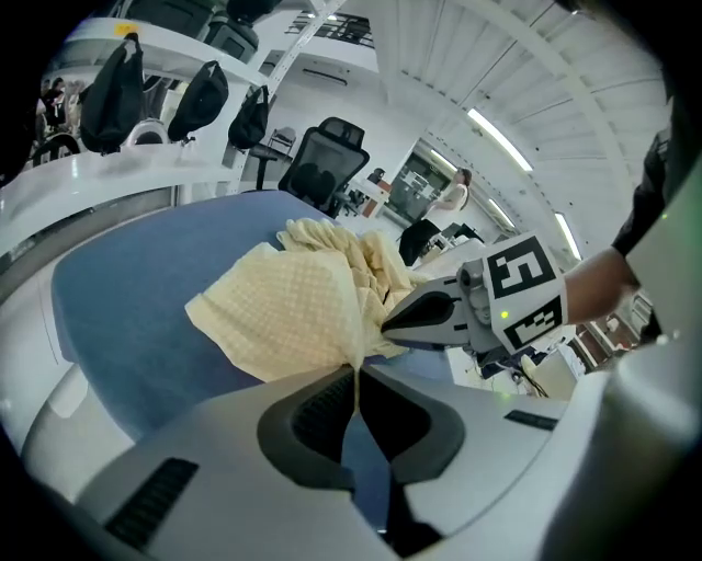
### Determine whether the point at (486, 263) or the point at (444, 371) is closer to the camera.
point at (486, 263)

### The point at (484, 348) is how far from the camera, in millimeters? Just the number.
118

### From the viewpoint of this shot, is the point at (487, 346) under 200 millimeters away?
Yes.

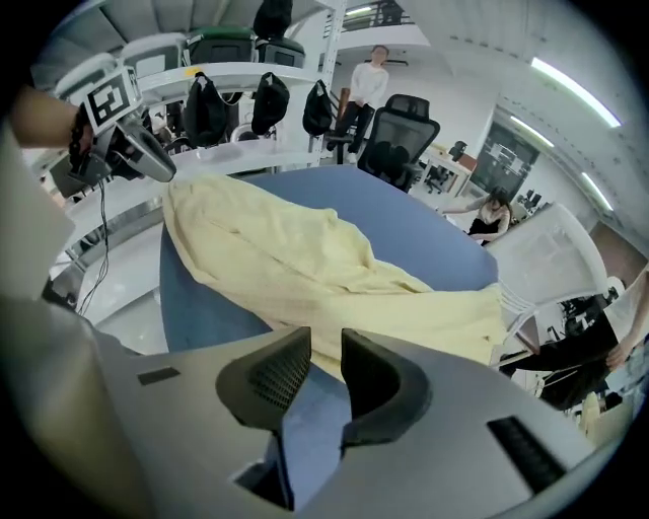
### Determine whether the point at (450, 343) or the point at (428, 153) is closer to the camera.
point at (450, 343)

### The point at (267, 350) is how far from the camera, in millimeters? Just the number.
69

### From the viewpoint of this shot, is the point at (372, 152) under 2000 millimeters away?
Yes.

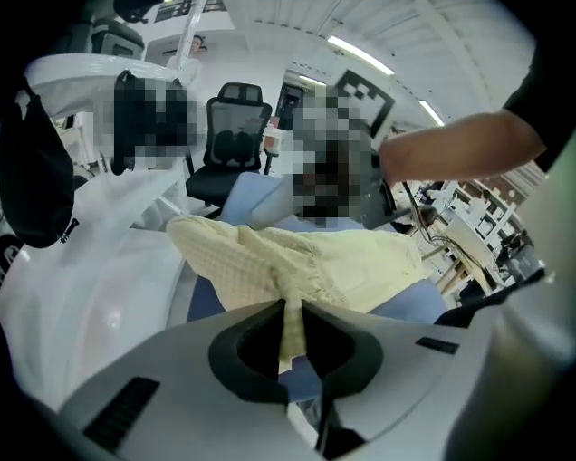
### Determine whether the point at (212, 288) or the point at (189, 221) is closer to the camera.
point at (189, 221)

### The point at (389, 198) is how far from the camera, in millimeters? Just the number.
126

### From the viewpoint of this shot, is the point at (354, 267) under 100 millimeters away?
No.

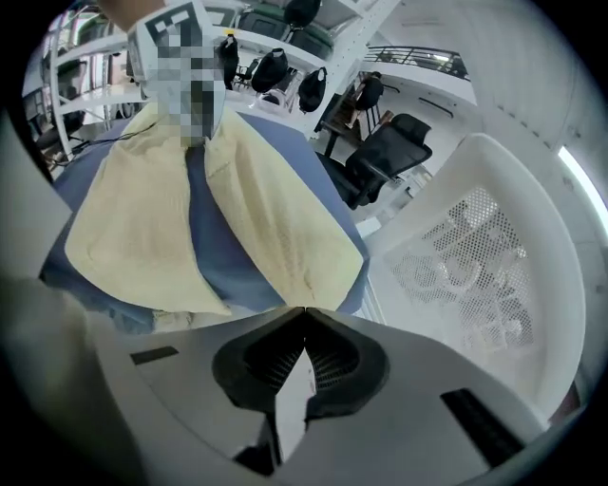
### Determine whether the point at (230, 234) or the point at (198, 173) is closer to the camera.
point at (230, 234)

### The point at (413, 158) is how far from the camera, in millimeters? Just the number.
778

### From the viewpoint of this shot, is the point at (402, 279) under 90 millimeters away?
No.

